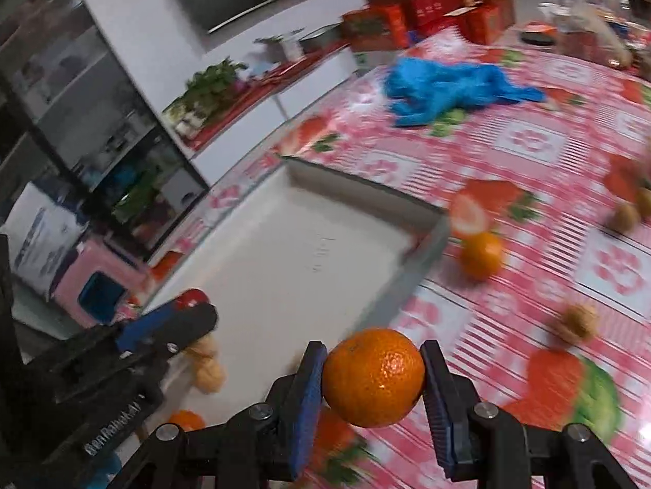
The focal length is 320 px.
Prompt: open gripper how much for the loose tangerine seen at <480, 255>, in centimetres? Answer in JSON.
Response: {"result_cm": 3.3}

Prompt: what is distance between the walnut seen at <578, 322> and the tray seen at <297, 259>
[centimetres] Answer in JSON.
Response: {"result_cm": 23.2}

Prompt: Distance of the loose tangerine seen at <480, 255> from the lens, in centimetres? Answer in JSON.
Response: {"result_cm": 20.7}

